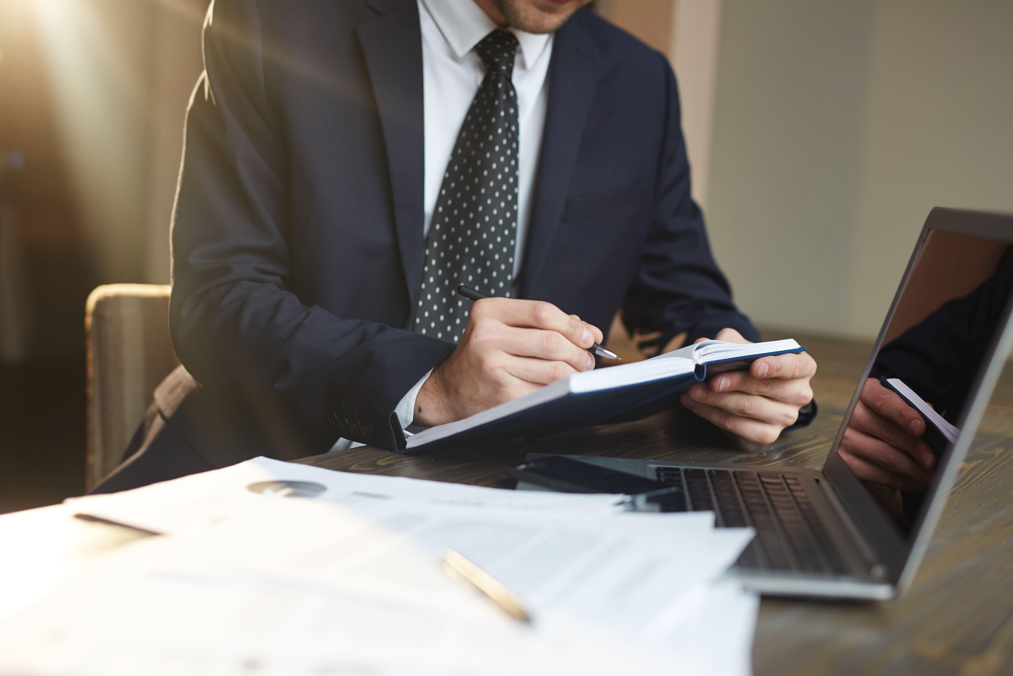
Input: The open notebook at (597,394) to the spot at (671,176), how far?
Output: ~67 cm
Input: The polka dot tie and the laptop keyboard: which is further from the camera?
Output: the polka dot tie
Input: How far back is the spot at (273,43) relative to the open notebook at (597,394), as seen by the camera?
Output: ~35 cm
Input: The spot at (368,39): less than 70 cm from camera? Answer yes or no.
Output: no
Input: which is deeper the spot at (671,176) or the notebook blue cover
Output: the spot at (671,176)
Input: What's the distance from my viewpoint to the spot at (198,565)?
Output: ~47 cm
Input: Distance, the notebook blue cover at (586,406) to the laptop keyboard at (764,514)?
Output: ~14 cm
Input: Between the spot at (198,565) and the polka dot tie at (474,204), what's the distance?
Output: ~60 cm
